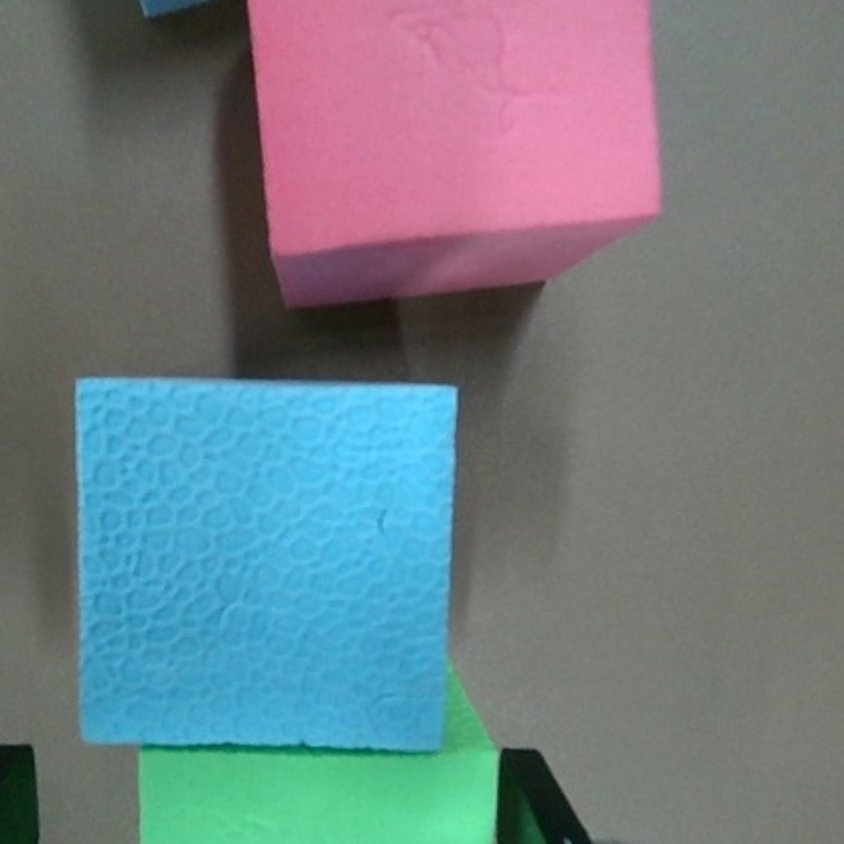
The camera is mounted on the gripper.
Is the right half of the image free of the light blue block located at (x=266, y=518)?
(A) yes
(B) no
Answer: (A) yes
To centre the light blue block located at (x=266, y=518) in the photo, should the light blue block located at (x=266, y=518) be slid left or right, as seen from the camera?
(A) left
(B) right
Answer: (B) right
